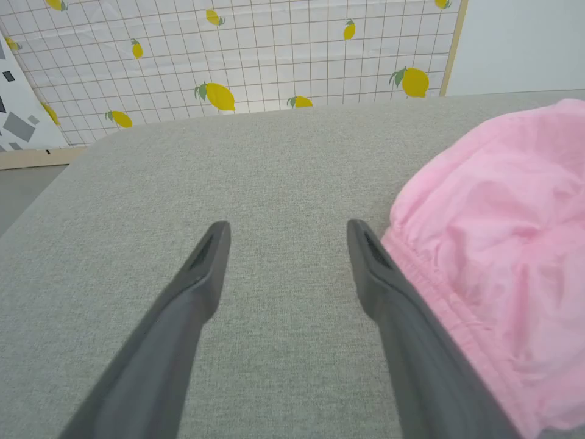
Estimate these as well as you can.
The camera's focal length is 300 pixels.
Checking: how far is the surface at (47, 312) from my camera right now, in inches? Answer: 8.0in
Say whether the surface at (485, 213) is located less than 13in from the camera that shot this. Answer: yep
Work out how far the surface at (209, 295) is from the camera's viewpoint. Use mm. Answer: 81mm
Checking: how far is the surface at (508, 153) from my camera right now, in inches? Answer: 8.3in
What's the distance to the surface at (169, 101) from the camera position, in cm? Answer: 89.4cm
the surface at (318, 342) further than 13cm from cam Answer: yep
